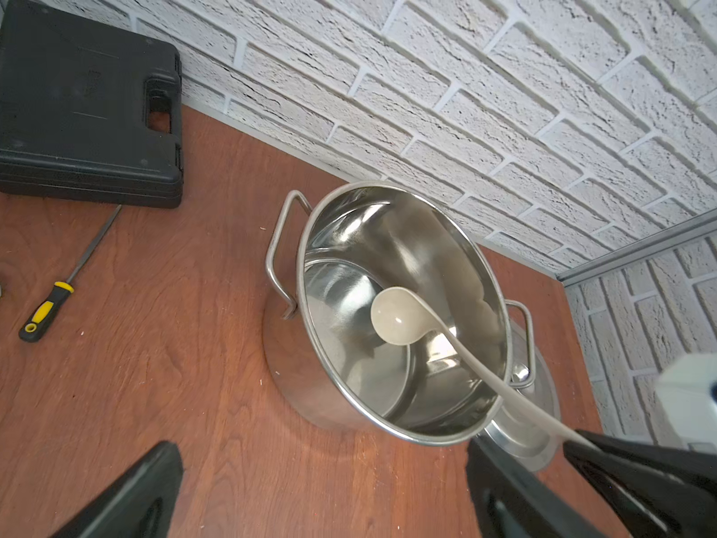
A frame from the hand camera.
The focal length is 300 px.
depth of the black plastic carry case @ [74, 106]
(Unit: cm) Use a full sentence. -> The distance from the camera to the black plastic carry case @ [74, 106] comes out to 31.1 centimetres.
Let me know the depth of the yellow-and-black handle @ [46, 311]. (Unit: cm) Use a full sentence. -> The yellow-and-black handle @ [46, 311] lies at roughly 27.0 centimetres from the camera.
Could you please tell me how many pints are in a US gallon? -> Eight pints
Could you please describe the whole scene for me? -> A large, shiny metal pot with two side handles stands on a reddish-brown wooden surface, and a gripper is holding a pale ladle over it. A closed black case and a screwdriver lie to the left, and a metal lid is partly hidden behind the pot. The walls behind have a white brick pattern.
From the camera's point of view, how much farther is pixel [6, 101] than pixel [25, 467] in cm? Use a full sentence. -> Pixel [6, 101] is farther from the camera than pixel [25, 467] by 4.3 centimetres.
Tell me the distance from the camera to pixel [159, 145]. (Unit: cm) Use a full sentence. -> The depth of pixel [159, 145] is 34.6 centimetres.
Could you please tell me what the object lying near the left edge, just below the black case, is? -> A screwdriver
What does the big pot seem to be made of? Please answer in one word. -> Metal
